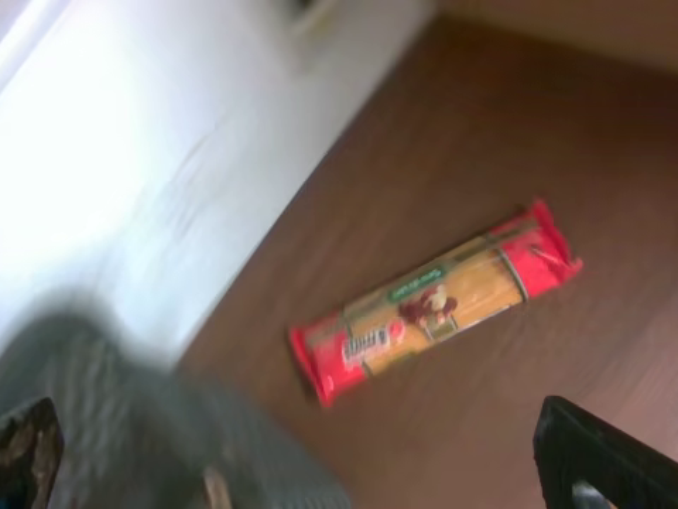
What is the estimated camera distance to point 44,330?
34.6 centimetres

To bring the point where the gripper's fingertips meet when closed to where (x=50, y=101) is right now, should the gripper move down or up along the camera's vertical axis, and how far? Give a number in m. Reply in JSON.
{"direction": "up", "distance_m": 0.154}

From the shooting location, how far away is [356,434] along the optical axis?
50.8 centimetres

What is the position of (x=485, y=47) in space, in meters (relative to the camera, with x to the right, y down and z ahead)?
(0.191, -0.273, 0.617)

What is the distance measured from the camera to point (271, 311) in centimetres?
59.2

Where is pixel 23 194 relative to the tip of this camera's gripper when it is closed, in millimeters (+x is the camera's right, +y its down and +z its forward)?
(-251, -84, 260)

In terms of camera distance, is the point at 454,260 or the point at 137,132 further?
the point at 454,260

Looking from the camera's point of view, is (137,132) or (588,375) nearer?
(137,132)

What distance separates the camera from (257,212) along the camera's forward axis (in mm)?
597

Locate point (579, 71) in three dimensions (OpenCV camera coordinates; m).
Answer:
(0.283, -0.216, 0.562)

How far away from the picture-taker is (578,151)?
53.1 centimetres

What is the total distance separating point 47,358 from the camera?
1.127 feet

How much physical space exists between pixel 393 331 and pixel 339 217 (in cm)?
17.9

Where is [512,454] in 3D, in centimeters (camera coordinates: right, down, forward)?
(16.6, 19.3, 45.5)

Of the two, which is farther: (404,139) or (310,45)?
(404,139)

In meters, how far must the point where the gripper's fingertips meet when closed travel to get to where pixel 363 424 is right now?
0.442

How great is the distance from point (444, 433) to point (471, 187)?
279 millimetres

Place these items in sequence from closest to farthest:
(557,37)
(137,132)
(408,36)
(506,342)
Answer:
1. (137,132)
2. (506,342)
3. (557,37)
4. (408,36)

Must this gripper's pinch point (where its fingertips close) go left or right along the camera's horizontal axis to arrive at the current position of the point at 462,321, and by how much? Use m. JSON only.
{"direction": "right", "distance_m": 0.135}

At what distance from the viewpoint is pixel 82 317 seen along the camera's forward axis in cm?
33.5

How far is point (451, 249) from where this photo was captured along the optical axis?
541 millimetres

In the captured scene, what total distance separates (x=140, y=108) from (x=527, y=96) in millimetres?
447

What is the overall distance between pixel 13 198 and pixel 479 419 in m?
0.474

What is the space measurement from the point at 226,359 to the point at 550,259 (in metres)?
0.398

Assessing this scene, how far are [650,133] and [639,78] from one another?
2.83 inches

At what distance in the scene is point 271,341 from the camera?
0.578m

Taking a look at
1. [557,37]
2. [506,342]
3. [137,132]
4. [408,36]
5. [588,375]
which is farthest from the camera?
[408,36]
